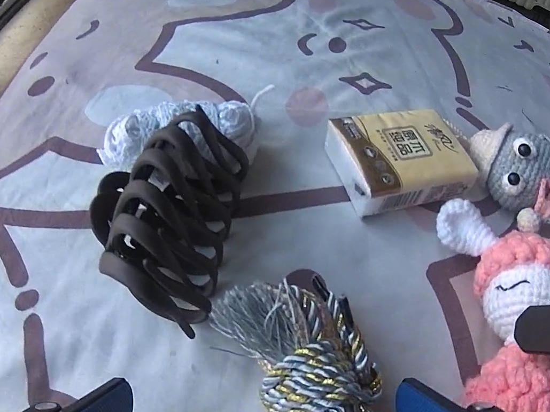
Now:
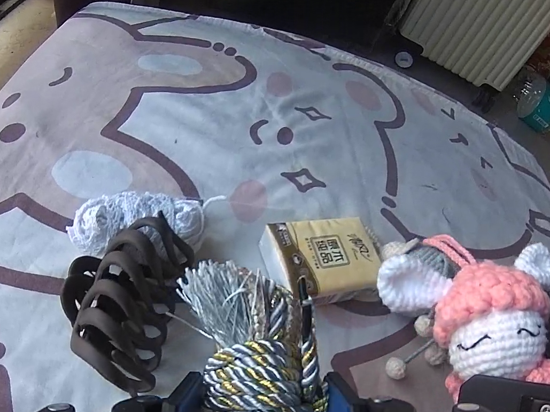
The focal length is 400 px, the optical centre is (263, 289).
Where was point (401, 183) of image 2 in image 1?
[472, 84]
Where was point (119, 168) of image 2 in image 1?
[157, 94]
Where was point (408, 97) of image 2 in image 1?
[462, 7]
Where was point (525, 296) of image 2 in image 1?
moved
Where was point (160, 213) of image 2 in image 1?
[198, 108]
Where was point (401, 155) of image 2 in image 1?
[467, 59]
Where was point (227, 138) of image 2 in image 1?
[274, 53]
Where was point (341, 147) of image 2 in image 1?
[400, 52]
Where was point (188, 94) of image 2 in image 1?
[226, 20]
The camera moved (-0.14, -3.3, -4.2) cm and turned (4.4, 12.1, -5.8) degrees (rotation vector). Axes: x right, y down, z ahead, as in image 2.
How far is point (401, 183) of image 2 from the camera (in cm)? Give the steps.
Same point in image 1: (472, 84)
Lens distortion: too large to triangulate
Depth ≈ 35.6 cm
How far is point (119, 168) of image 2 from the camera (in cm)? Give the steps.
Same point in image 1: (157, 94)
Lens distortion: too large to triangulate
Depth ≈ 27.4 cm
